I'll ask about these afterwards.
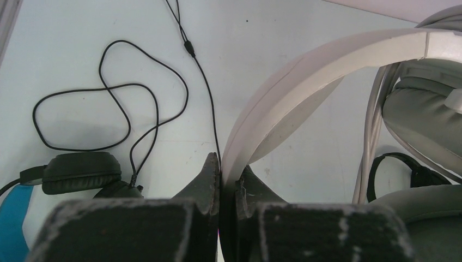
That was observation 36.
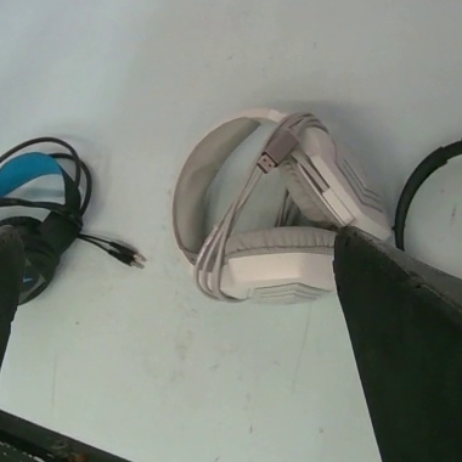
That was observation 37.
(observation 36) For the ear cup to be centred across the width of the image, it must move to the right.
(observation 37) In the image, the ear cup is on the right.
